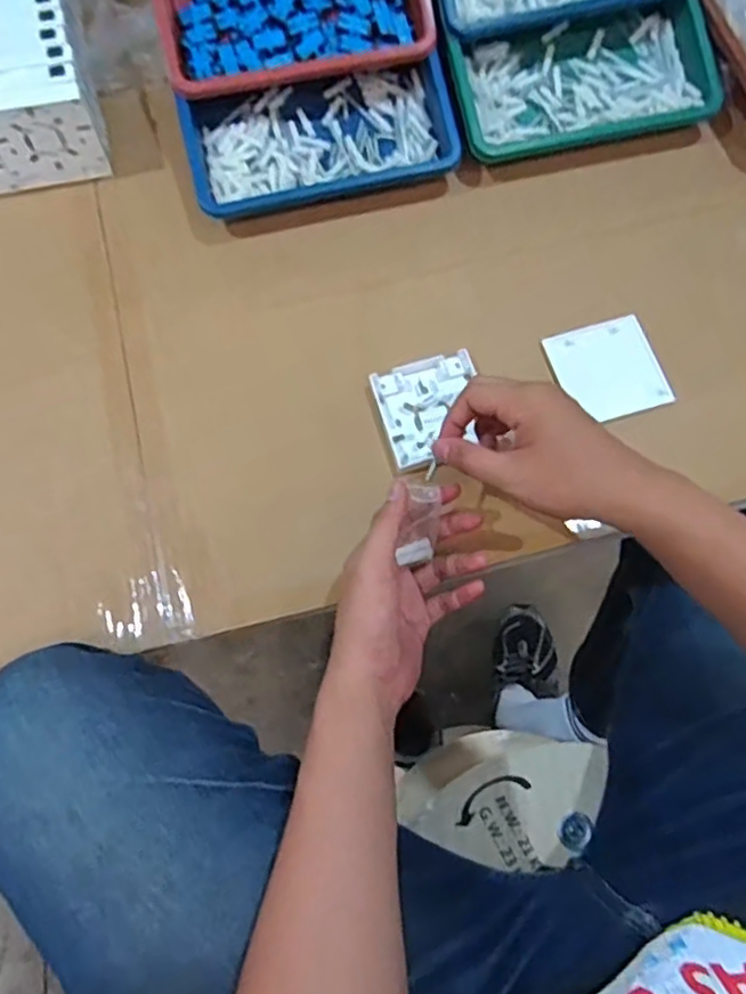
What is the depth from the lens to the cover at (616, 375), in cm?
57.8
